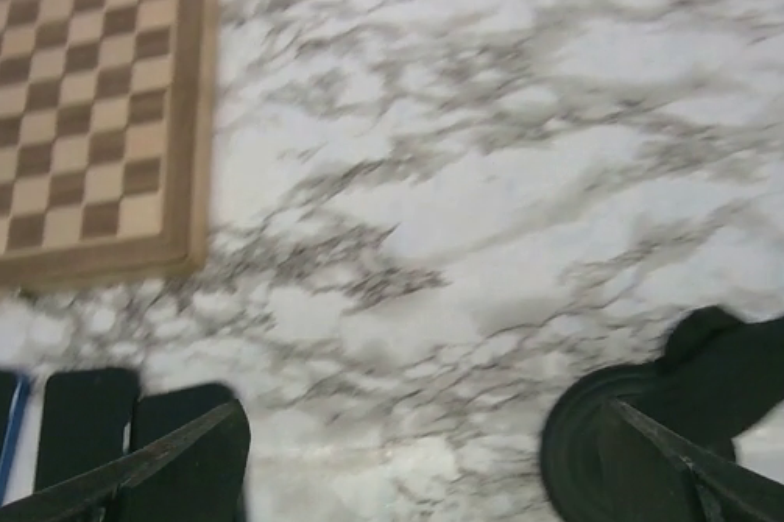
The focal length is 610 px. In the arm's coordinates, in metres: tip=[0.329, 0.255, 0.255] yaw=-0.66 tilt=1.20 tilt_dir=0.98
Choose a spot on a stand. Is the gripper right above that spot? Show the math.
Stand: pixel (628, 446)
Spot straight below the gripper: (512, 493)
Error right in the picture ≈ 0.046 m
Error up in the picture ≈ -0.011 m (as if seen from straight overhead; perspective puts the point's pixel above the landing spot)
Picture right, in the arm's axes = (cos(yaw), sin(yaw)) = (cos(-0.66), sin(-0.66)) = (0.790, -0.613)
Picture up, in the arm's axes = (-sin(yaw), cos(yaw)) = (0.613, 0.790)
Move = error right * picture right + error up * picture up = 0.046 * (0.790, -0.613) + (-0.011) * (0.613, 0.790) = (0.030, -0.037) m
Target = tip + move = (0.329, 0.255) + (0.030, -0.037) = (0.359, 0.218) m
Length of the move = sqrt(0.030^2 + (-0.037)^2) = 0.048 m
Lined up (within 0.02 m)? 0.048 >= 0.02, so no
